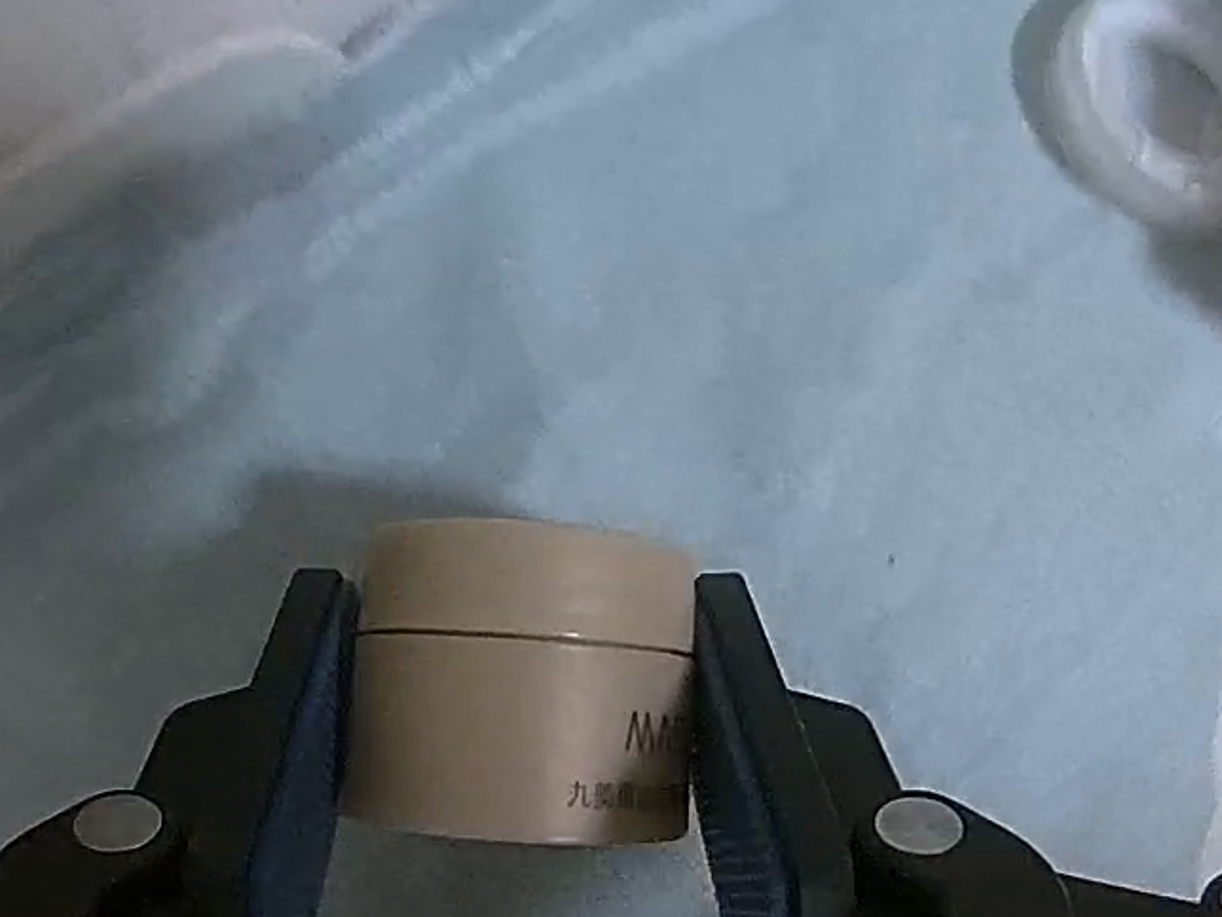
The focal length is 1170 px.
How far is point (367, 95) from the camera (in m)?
0.205
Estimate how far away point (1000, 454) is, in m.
0.184
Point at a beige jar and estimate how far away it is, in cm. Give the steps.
Position in the image: (522, 711)
Edge pixels: (513, 843), (537, 521)
Apparent size = sqrt((537 - 513)^2 + (843 - 521)^2) = 323 px
Real size: about 2.9 cm
Depth = focal length * real size / apparent size = 1170 * 2.9 / 323 = 10.5 cm
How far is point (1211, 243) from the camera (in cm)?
19.7
